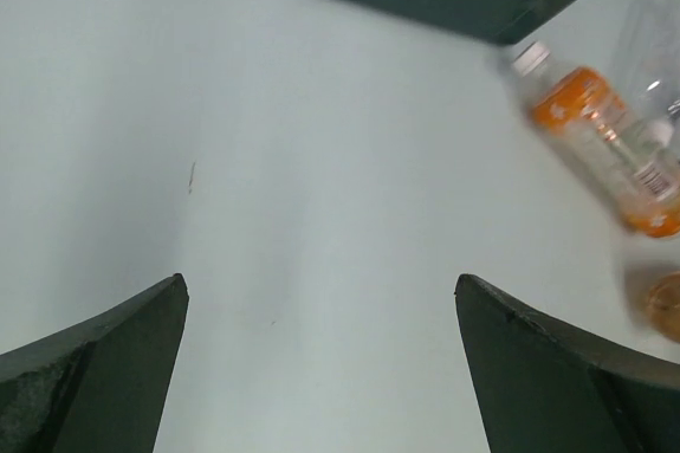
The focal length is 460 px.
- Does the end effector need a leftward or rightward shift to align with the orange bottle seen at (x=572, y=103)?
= right
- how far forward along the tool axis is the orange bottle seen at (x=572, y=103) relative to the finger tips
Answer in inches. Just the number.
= 10.4
